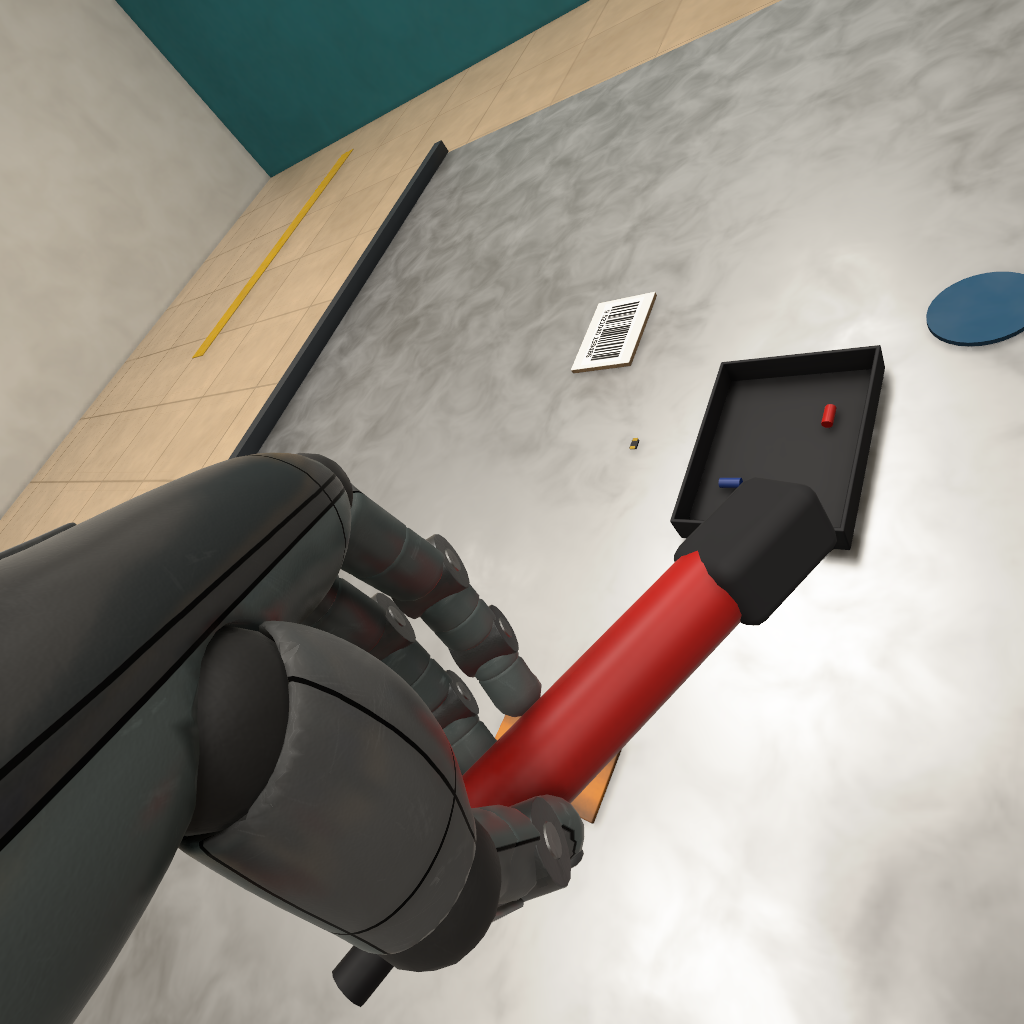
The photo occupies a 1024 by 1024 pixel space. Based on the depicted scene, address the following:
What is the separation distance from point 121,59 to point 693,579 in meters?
7.067

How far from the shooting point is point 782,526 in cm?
19.8

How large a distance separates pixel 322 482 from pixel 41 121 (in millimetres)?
6575

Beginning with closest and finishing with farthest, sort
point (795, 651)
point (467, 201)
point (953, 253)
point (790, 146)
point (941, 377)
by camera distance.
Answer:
point (795, 651) < point (941, 377) < point (953, 253) < point (790, 146) < point (467, 201)

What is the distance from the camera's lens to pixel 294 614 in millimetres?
106

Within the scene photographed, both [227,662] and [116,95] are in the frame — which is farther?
[116,95]

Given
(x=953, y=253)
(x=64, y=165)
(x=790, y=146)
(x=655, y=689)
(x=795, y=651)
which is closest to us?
(x=655, y=689)

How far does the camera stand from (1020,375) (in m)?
0.430

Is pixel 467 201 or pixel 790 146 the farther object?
pixel 467 201

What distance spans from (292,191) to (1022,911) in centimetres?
630.8

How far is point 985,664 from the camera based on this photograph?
353 mm

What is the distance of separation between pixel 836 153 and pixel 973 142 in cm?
12.5

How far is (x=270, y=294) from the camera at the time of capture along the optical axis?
4.201 m

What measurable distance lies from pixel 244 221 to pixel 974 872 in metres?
6.756

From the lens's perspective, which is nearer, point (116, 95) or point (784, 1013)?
point (784, 1013)

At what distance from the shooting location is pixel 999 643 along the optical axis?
354 millimetres

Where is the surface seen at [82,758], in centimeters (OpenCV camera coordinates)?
(-4.0, 2.3, 6.0)

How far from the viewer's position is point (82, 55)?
5050 mm

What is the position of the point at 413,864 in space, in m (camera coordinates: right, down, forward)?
(-0.014, 0.052, 0.095)

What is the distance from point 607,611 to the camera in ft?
1.648

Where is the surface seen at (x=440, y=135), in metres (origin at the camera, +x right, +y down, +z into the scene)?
(-0.457, -2.405, 4.119)

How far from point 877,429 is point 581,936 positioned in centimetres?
39.2

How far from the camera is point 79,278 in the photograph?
199.72 inches
